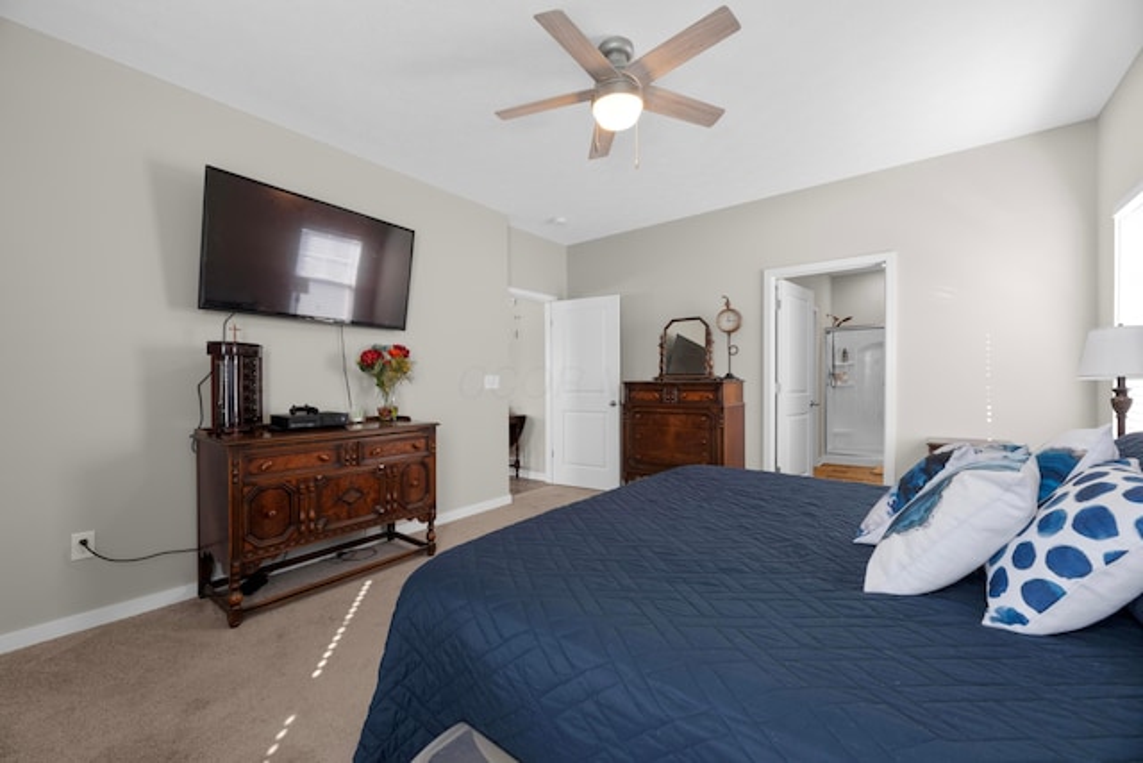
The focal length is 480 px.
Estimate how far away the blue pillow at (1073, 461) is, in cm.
121.8
